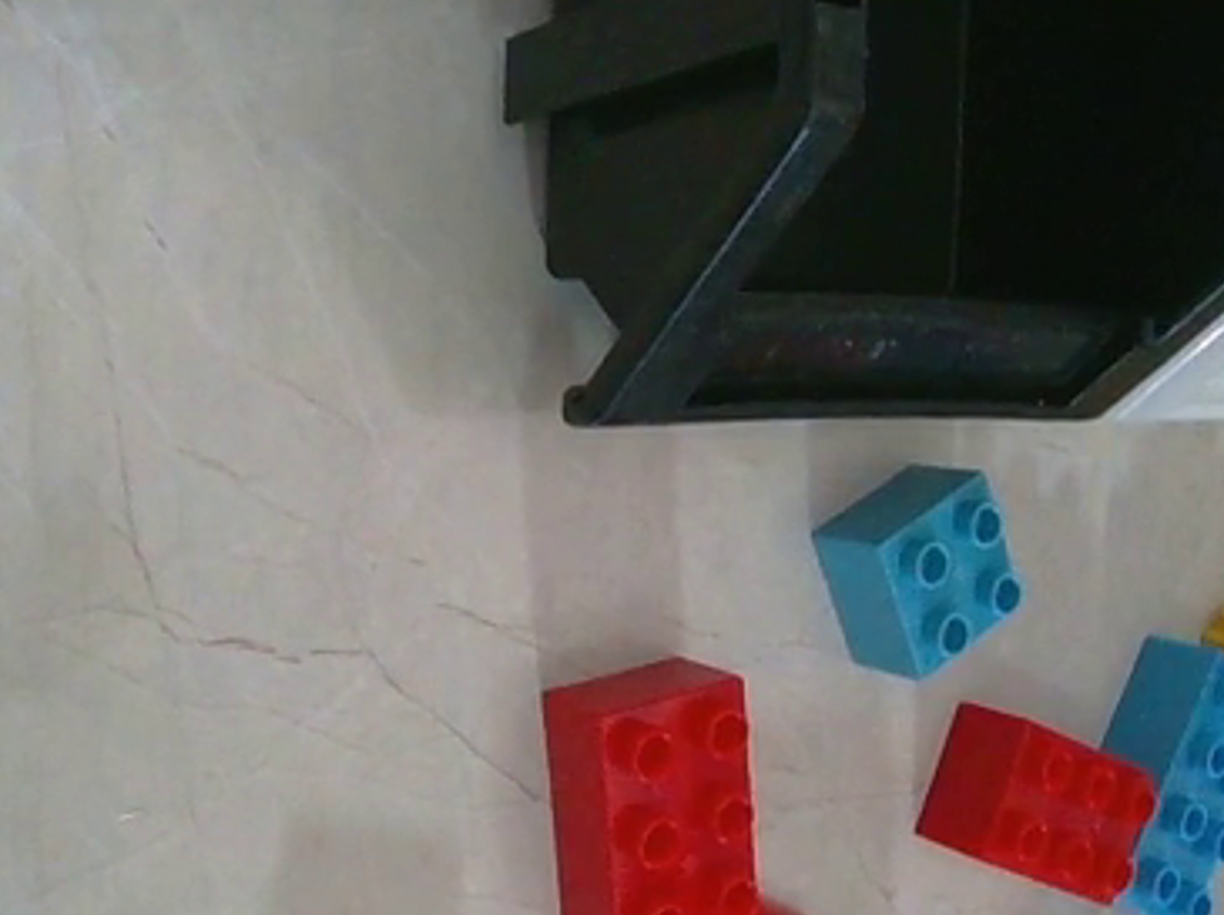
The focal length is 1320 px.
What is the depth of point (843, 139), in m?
0.16
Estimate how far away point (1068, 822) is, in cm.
28.5
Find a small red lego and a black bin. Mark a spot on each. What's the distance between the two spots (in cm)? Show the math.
Small red lego: at (1027, 799), depth ≈ 27.8 cm
Black bin: at (954, 58), depth ≈ 27.0 cm
Gap in the image plane ≈ 15.6 cm
Depth gap = 27.8 − 27.0 = 0.8 cm
Straight-line distance = √(gap in the image plane² + depth gap²) = √(15.6² + 0.8²) = 15.6 cm
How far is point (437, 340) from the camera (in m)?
0.22
